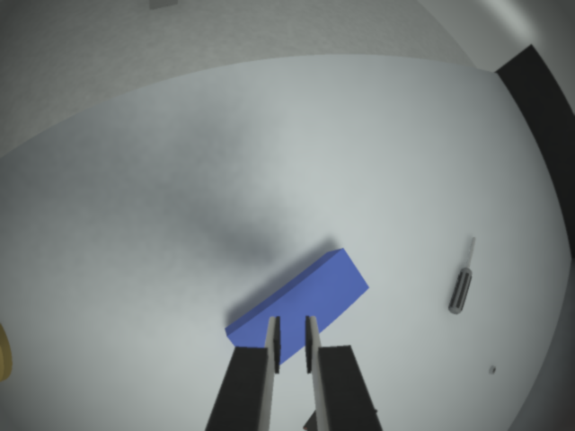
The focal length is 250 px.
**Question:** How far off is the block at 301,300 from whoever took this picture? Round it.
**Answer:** 21 cm.

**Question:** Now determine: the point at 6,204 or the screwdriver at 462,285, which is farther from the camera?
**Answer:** The screwdriver at 462,285.

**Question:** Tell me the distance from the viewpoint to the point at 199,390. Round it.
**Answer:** 19 cm.

